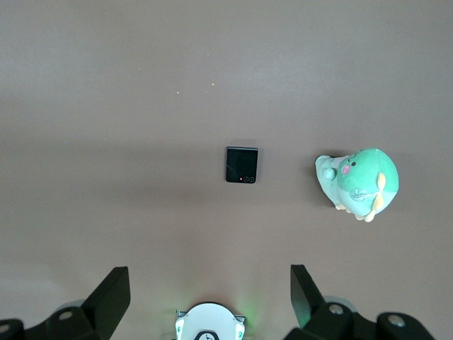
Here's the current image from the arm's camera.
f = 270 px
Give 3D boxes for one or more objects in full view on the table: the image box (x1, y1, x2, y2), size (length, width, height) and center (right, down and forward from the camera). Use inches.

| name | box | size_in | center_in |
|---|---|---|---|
| teal plush toy | [315, 148, 398, 222] | [4.8, 3.9, 7.3] | [9.8, 0.5, 21.7] |

